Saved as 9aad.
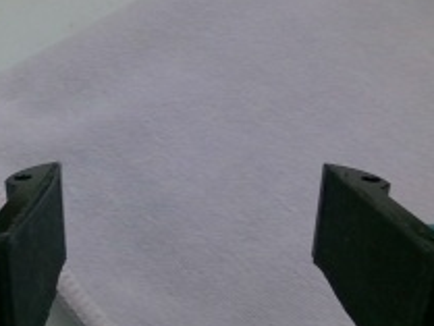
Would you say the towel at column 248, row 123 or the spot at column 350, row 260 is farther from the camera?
towel at column 248, row 123
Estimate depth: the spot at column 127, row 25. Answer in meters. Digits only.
0.22
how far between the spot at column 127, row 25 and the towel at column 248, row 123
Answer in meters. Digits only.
0.08
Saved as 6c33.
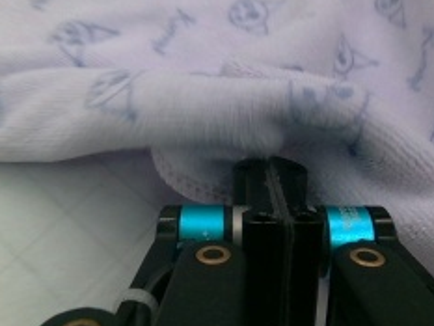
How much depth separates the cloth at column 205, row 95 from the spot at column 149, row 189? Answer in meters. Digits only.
0.03
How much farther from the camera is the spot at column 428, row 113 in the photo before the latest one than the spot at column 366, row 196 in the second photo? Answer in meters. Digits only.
0.12
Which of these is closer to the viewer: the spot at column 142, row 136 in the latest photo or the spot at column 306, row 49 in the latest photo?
spot at column 142, row 136 in the latest photo
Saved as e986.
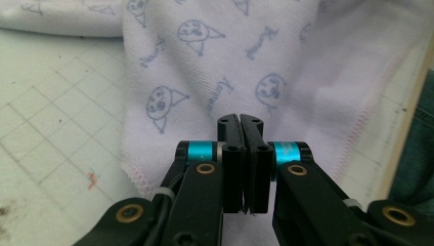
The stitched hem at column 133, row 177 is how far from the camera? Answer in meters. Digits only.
0.11
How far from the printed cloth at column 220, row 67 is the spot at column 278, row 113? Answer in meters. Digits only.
0.05
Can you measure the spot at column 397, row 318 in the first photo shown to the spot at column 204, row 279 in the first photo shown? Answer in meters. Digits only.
0.09
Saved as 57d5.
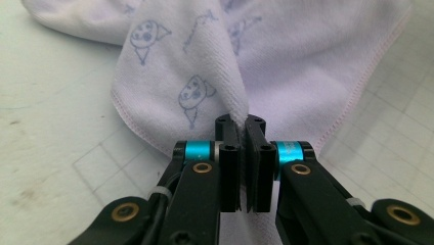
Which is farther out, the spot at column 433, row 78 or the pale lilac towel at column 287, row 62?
spot at column 433, row 78
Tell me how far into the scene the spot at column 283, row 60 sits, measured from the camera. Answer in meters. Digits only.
0.15
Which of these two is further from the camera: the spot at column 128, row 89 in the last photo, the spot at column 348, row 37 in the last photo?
spot at column 348, row 37 in the last photo
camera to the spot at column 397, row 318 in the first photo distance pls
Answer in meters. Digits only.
0.07
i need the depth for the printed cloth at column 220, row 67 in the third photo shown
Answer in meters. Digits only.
0.14
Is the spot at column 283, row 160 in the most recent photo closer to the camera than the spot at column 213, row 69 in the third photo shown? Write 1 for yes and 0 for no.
1
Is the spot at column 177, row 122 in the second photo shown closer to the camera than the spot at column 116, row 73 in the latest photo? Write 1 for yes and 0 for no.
1
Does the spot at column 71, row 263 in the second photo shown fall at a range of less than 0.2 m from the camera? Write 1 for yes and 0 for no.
1
